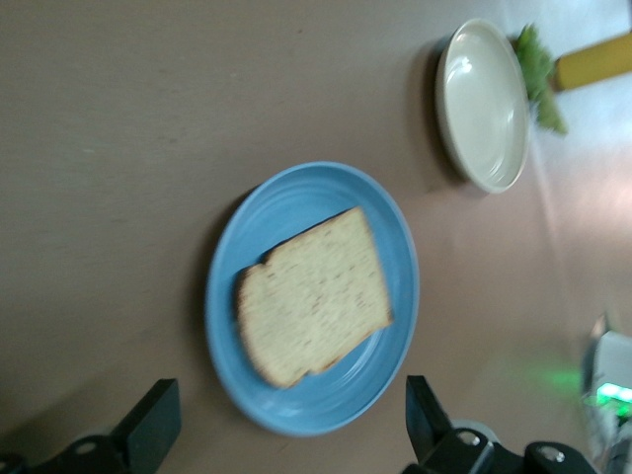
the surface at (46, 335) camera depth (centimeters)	20
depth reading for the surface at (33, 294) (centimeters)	20
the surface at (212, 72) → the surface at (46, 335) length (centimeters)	19
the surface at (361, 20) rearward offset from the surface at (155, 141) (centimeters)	12
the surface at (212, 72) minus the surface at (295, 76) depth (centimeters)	-5
